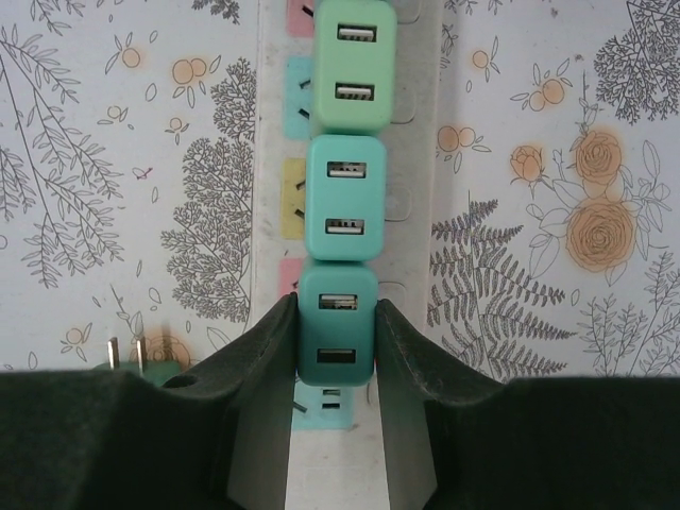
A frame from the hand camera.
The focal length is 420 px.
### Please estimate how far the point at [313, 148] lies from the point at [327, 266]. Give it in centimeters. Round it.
4cm

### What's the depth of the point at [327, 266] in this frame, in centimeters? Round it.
14cm

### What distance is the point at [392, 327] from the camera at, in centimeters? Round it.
11cm

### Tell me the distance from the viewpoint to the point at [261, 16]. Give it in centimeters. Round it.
17cm

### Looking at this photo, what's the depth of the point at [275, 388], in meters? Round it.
0.08m

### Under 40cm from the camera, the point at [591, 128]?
Yes

